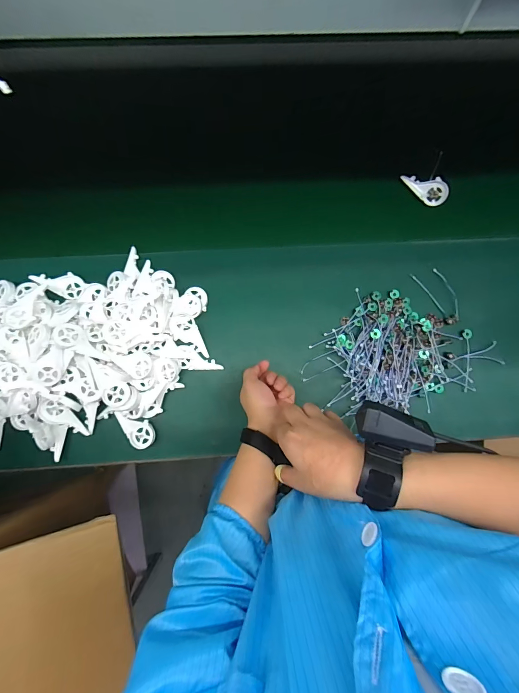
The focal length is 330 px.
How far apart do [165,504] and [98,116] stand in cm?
128.9

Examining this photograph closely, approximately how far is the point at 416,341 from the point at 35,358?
2.225 feet

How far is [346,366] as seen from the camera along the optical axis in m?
0.61

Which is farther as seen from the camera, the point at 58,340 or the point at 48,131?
the point at 48,131

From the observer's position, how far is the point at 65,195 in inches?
28.28

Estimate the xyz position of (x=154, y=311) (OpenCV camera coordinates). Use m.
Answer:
(-0.190, -0.062, 0.593)

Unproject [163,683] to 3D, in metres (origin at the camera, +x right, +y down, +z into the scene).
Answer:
(-0.068, 0.239, 0.233)

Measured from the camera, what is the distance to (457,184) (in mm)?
749

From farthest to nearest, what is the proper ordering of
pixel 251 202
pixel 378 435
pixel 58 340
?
pixel 251 202, pixel 58 340, pixel 378 435

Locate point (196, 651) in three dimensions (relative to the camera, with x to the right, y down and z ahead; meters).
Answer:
(-0.048, 0.230, 0.247)

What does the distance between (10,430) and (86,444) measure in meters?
0.13

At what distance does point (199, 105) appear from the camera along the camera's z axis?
691mm

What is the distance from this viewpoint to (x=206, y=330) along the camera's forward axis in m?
0.62

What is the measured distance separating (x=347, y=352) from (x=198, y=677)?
0.48 metres

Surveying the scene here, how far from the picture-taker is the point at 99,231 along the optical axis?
2.620 ft

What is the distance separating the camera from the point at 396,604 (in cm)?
21.6

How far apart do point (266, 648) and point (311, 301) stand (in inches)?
19.89

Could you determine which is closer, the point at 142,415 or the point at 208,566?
the point at 208,566

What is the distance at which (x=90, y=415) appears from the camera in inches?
23.11

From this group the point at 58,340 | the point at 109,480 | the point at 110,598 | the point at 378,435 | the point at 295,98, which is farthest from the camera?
the point at 109,480

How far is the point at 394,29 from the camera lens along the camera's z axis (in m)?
0.27

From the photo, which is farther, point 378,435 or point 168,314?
point 168,314

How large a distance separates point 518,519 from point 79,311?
0.66m
